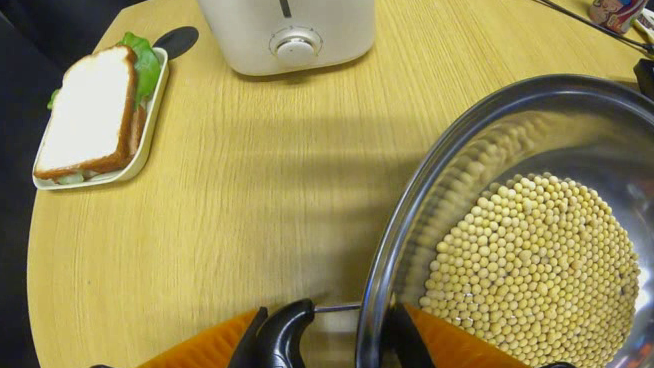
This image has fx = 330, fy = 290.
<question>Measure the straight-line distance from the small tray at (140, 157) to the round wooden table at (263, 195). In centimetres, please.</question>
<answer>I'd say 10.3 centimetres.</answer>
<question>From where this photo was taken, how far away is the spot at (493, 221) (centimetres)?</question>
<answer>Around 17.2 centimetres.</answer>
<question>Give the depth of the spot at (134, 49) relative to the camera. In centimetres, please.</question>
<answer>Its depth is about 23.2 centimetres.</answer>
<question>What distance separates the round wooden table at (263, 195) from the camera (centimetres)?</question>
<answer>The camera is 20.5 centimetres from the round wooden table at (263, 195).</answer>
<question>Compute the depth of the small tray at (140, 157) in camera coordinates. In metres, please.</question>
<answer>I'd say 0.209 metres.</answer>
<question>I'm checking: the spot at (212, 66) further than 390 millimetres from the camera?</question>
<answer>no</answer>
